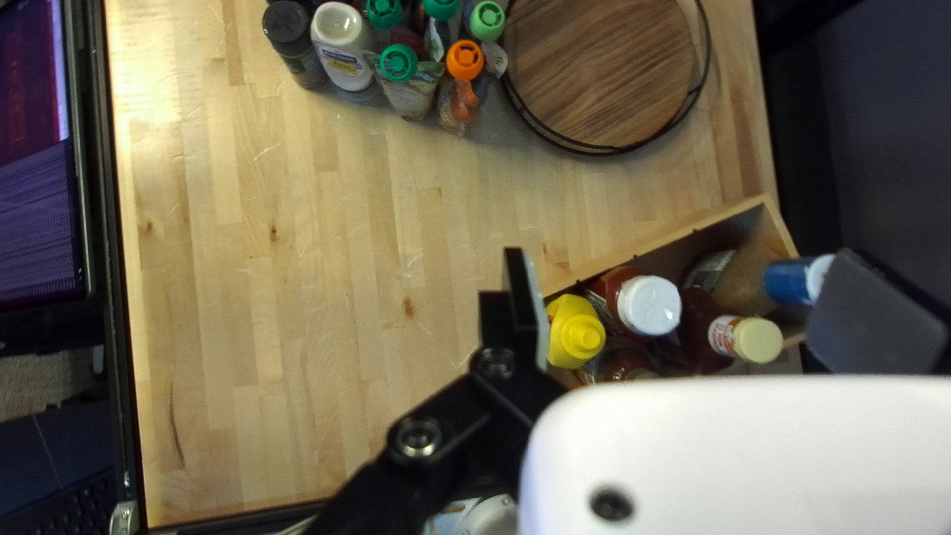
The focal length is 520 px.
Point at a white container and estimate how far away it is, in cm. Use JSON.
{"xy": [342, 34], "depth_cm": 47.1}
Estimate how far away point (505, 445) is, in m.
0.114
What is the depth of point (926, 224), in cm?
62.2
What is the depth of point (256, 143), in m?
0.590
